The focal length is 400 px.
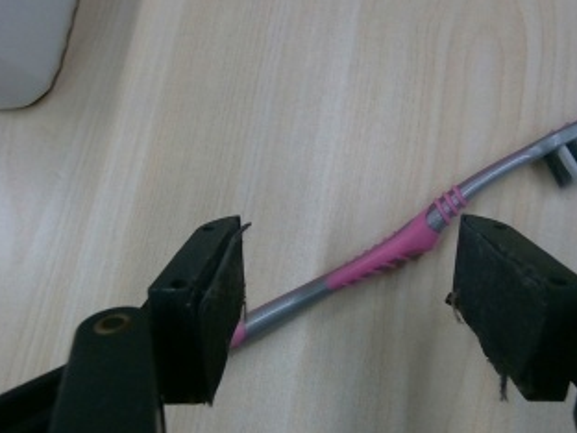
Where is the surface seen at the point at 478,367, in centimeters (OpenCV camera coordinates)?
(5.7, 4.6, 11.7)

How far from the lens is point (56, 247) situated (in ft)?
0.58

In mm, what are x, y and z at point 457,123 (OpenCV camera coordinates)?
(57, -32, 131)

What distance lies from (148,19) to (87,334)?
16.2 cm

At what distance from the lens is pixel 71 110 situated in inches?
7.45

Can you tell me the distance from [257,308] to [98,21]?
0.16 m

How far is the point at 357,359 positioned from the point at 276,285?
0.04 metres

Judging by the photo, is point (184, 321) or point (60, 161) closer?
point (184, 321)

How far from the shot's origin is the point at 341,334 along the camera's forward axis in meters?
0.13

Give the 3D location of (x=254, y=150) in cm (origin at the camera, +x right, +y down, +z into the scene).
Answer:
(-1.3, -2.5, 15.4)

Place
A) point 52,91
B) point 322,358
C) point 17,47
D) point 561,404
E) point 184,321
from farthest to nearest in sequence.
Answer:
1. point 52,91
2. point 17,47
3. point 322,358
4. point 561,404
5. point 184,321

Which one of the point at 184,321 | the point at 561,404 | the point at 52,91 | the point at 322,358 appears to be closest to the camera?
the point at 184,321

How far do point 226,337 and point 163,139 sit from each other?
0.356ft

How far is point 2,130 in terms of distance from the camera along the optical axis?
0.20 metres

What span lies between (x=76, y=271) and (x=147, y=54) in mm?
98

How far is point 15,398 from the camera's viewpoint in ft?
0.21

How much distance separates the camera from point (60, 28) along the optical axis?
0.19 m

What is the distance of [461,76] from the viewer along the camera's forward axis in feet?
0.44

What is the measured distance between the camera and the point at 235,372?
14.2 centimetres

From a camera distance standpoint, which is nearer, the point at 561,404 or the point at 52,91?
the point at 561,404

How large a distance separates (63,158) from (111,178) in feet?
0.10

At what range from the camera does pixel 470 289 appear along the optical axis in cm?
8.9
